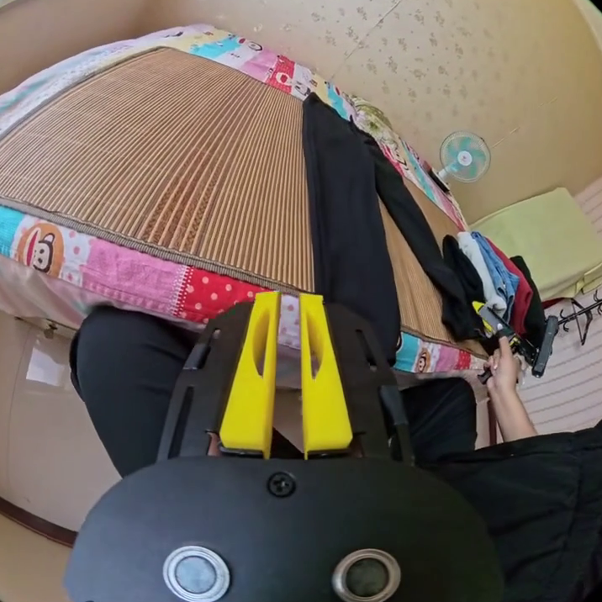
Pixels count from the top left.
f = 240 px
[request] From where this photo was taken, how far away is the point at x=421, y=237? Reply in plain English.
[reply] Maybe 0.657 m.
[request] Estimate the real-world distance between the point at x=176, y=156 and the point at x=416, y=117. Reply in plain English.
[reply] I'd say 1.662 m.
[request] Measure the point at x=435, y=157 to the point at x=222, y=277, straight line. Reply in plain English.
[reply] About 1.912 m apart.
